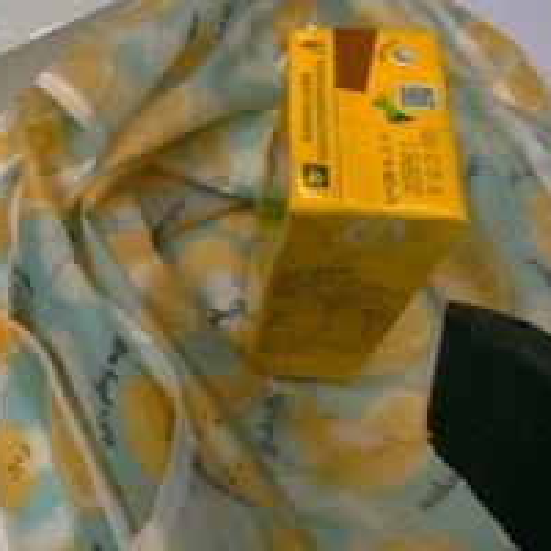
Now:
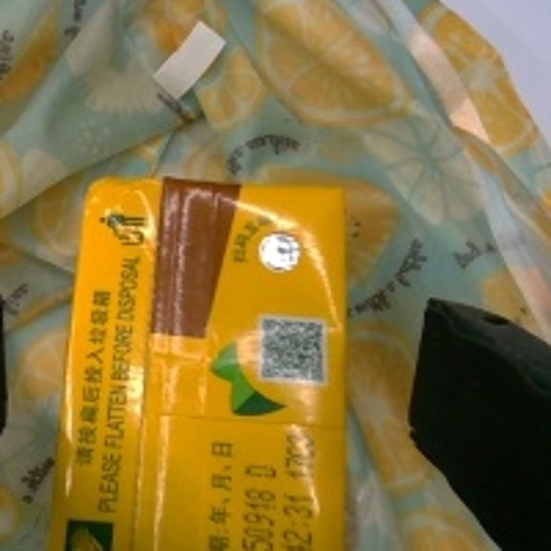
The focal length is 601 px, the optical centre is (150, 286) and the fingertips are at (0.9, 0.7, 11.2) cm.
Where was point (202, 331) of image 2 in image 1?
[364, 89]
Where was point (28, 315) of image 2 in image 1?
[183, 225]
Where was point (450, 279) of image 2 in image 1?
[503, 190]
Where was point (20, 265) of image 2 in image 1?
[178, 189]
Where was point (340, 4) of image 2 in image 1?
[405, 11]
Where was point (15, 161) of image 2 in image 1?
[194, 95]
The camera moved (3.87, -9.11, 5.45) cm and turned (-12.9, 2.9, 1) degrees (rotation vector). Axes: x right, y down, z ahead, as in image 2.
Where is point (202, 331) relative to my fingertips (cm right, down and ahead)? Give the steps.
In image 1: (364, 89)
Lens distortion: small
Corrected for the turn = (364, 89) rotated by (12.9, -2.9, -1) degrees = (346, -75)
Disparity in y = -75 − 331 = -406 px
Pixels from centre = -75 − 286 = -361 px
Depth = (focal length × move down − pixels from centre × move ahead) / disparity = (601 × (-9.11) − (-361) × 5.45) / (-406) = (-5475.11 − (-1967.45)) / (-406) = -3507.66 / (-406) = 8.6 cm
Right of the camera = (x − centre x) × depth / focal length = (202 − 150) × 8.6 / 601 = 0.7 cm
Down from the camera = (y − centre y) × depth / focal length = (331 − 286) × 8.6 / 601 = 0.6 cm
From the fingertips = (right, down, depth) − fingertips = (0.7, 0.6, 8.6) − (0.9, 0.7, 11.2) = (-0.2, -0.1, -2.6) cm
Between the fingers? yes
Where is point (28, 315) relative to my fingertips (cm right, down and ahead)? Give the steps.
In image 1: (183, 225)
Lens distortion: small
Corrected for the turn = (183, 225) rotated by (12.9, -2.9, -1) degrees = (151, 82)
Disparity in y = 82 − 315 = -233 px
Pixels from centre = 82 − 286 = -204 px
Depth = (focal length × move down − pixels from centre × move ahead) / disparity = (601 × (-9.11) − (-204) × 5.45) / (-233) = (-5475.11 − (-1111.8)) / (-233) = -4363.31 / (-233) = 18.7 cm
Right of the camera = (x − centre x) × depth / focal length = (28 − 150) × 18.7 / 601 = -3.8 cm
Down from the camera = (y − centre y) × depth / focal length = (315 − 286) × 18.7 / 601 = 0.9 cm
From the fingertips = (right, down, depth) − fingertips = (-3.8, 0.9, 18.7) − (0.9, 0.7, 11.2) = (-4.7, 0.2, 7.5) cm
Between the fingers? no
